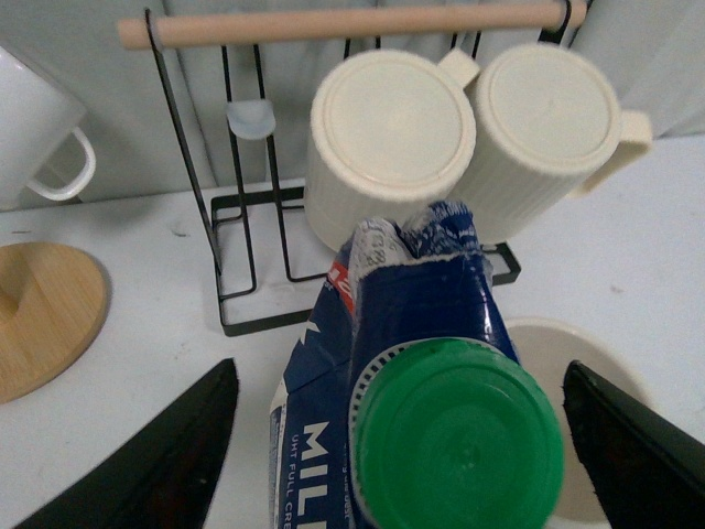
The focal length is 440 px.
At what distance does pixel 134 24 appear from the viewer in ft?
0.644

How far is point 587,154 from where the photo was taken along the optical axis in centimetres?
20.8

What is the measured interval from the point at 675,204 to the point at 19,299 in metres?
0.560

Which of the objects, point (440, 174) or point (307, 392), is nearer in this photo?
point (307, 392)

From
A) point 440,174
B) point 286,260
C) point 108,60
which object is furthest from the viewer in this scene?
point 286,260

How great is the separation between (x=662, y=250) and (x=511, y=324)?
0.263 metres

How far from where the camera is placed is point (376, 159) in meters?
0.187

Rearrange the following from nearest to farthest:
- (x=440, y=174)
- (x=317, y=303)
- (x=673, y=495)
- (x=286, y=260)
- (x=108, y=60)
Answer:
(x=673, y=495) → (x=317, y=303) → (x=440, y=174) → (x=108, y=60) → (x=286, y=260)

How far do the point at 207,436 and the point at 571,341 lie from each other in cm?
19.0

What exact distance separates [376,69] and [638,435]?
17.7 cm

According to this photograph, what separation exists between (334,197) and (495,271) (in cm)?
18.7

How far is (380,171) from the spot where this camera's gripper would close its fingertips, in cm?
10.5

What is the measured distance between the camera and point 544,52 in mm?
222

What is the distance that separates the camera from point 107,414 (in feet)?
0.863

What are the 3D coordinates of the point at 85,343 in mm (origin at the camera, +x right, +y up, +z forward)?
(-173, -46, 282)

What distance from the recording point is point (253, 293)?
12.50 inches

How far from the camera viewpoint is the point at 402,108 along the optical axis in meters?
0.195

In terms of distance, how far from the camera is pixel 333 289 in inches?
5.47

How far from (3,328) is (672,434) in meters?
0.345

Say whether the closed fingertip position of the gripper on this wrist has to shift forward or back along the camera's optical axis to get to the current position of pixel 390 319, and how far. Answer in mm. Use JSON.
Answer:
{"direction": "back", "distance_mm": 24}

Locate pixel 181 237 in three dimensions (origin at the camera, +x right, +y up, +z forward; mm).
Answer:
(-138, 27, 353)

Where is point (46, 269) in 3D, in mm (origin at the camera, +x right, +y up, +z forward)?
(-217, 1, 309)

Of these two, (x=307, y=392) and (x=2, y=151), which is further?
(x=2, y=151)

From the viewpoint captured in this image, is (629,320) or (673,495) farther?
(629,320)

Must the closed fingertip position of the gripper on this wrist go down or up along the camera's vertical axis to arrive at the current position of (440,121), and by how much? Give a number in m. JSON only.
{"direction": "up", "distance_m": 0.088}

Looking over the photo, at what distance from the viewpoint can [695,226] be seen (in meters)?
0.406

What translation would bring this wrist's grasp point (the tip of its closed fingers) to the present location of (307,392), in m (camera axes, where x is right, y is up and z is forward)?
(-0.024, -0.020, 0.049)
